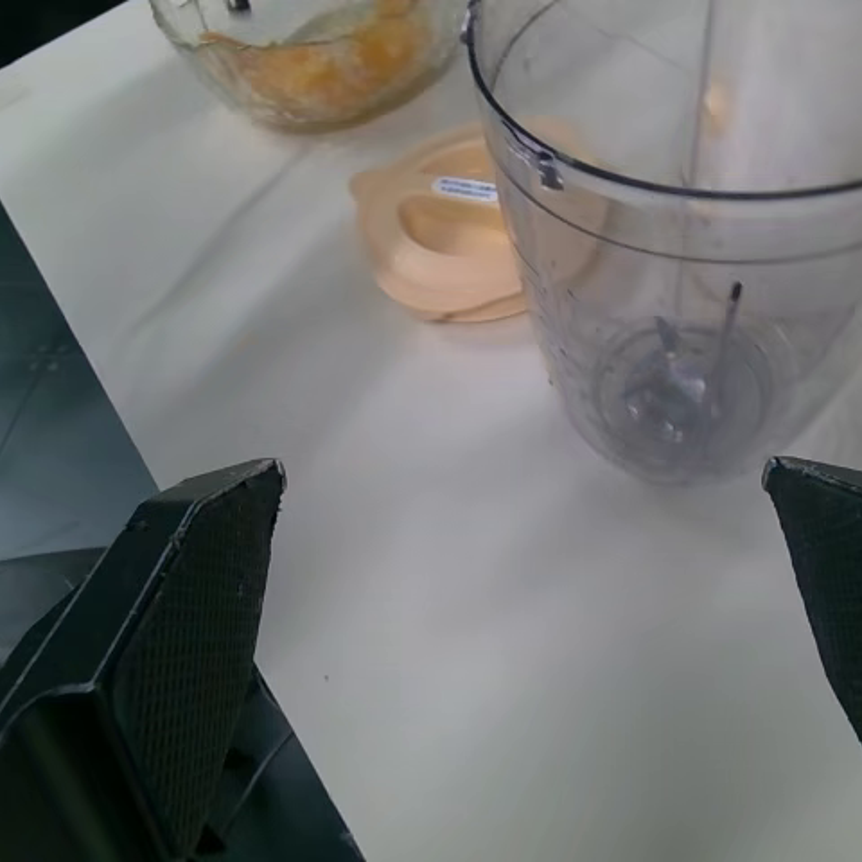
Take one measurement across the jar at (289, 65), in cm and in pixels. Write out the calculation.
Physical span ≈ 15.5 cm
Edges: (193, 65), (444, 65)
Span in the image = 444 − 193 = 251 px
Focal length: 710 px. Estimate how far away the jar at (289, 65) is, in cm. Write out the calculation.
Depth = focal length × physical span / span in the image = 710 × 15.5 / 251 = 43.8 cm
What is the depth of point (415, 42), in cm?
42.7
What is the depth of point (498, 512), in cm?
30.2
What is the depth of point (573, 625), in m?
0.27
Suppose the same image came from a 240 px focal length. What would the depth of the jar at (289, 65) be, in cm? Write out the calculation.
Depth = focal length × physical span / span in the image = 240 × 15.5 / 251 = 14.8 cm
